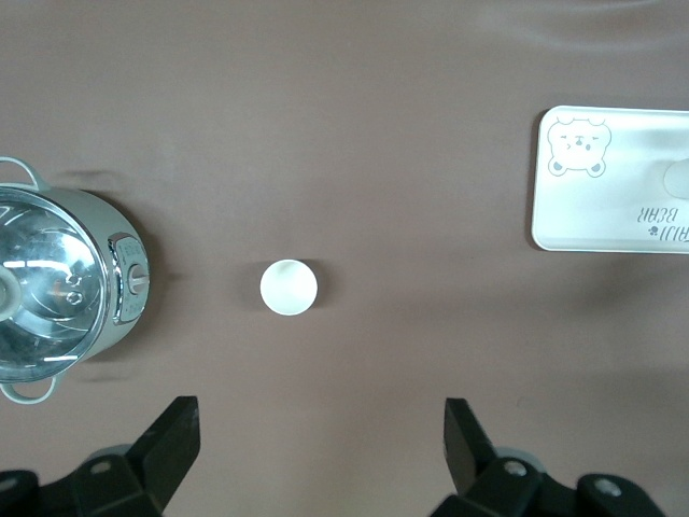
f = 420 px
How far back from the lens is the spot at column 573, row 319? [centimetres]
approximately 68.3 cm
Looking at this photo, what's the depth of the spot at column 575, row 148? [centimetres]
approximately 64.6 cm
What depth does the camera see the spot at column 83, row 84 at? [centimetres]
approximately 60.2 cm
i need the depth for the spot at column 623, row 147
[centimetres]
approximately 64.9 cm
